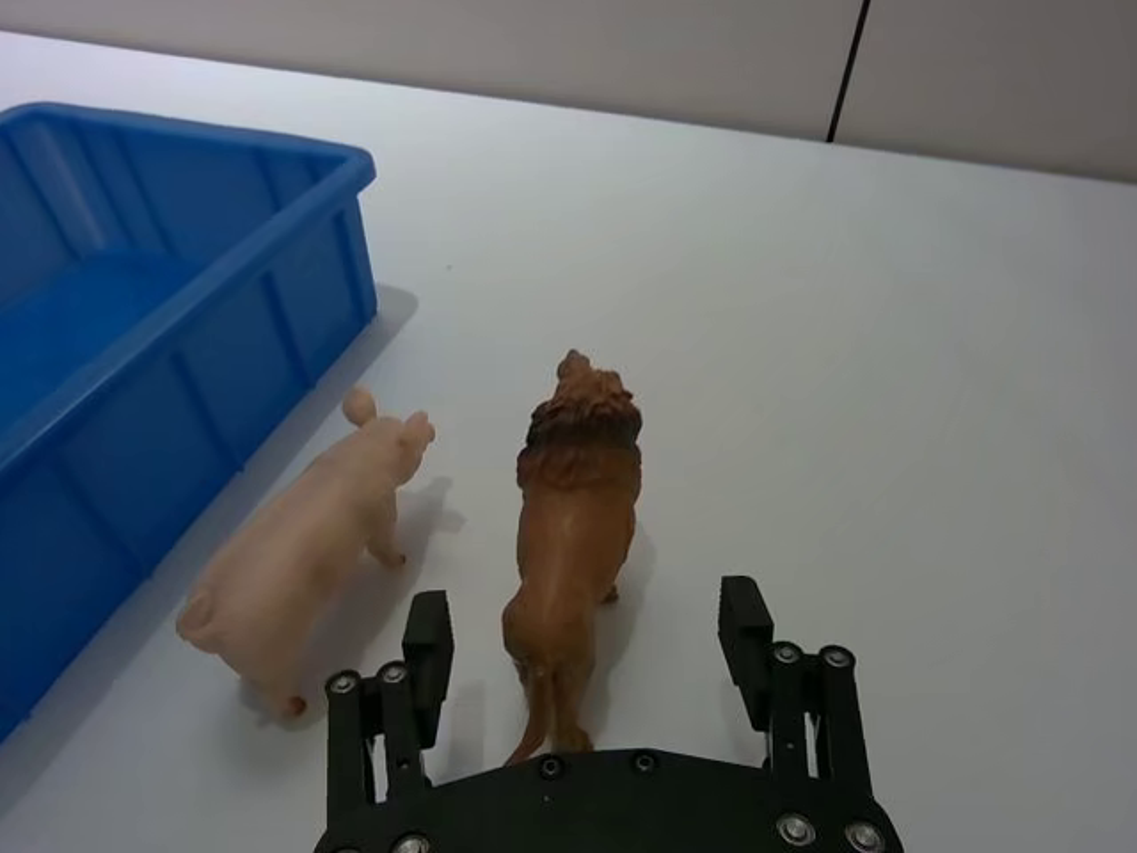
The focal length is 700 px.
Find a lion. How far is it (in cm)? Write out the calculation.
Location: (572, 535)
Endpoints: (517, 553), (625, 564)
Size in the image = √((625 - 517)² + (564 - 553)²) = 109 px
Actual size ≈ 2.8 cm
Distance = focal length × actual size / size in the image = 700 × 2.8 / 109 = 18.0 cm
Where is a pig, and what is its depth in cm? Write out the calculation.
Location: (311, 542)
Endpoints: (232, 670), (404, 418)
Size in the image = √((404 - 232)² + (670 - 418)²) = 305 px
Actual size ≈ 8.4 cm
Distance = focal length × actual size / size in the image = 700 × 8.4 / 305 = 19.3 cm
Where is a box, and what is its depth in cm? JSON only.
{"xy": [215, 365], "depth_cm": 22.6}
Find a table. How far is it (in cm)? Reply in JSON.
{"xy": [924, 320], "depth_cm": 32.3}
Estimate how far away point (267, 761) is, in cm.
18.3
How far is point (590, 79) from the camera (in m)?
0.49
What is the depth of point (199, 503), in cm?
23.6
